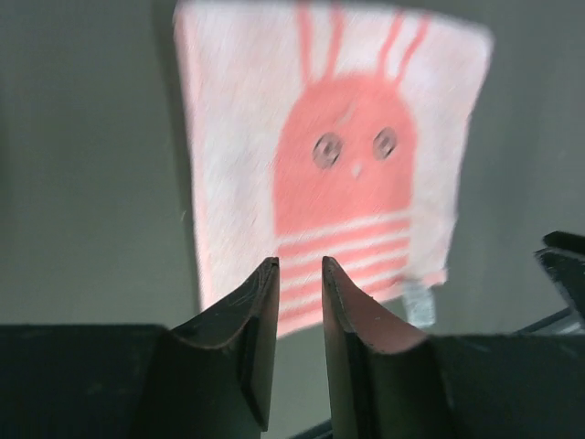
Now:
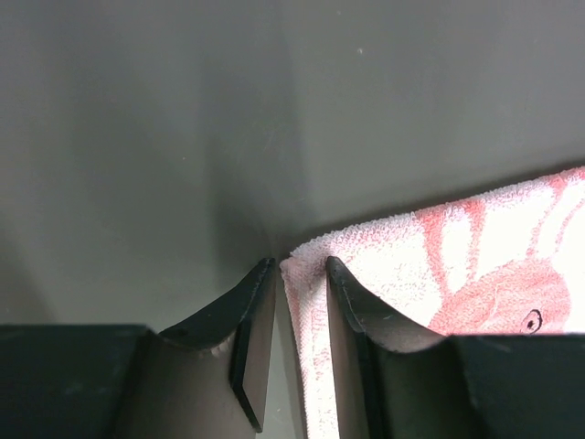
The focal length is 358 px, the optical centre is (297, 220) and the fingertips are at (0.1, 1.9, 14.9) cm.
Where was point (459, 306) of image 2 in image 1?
[319, 99]
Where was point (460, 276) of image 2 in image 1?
[319, 63]
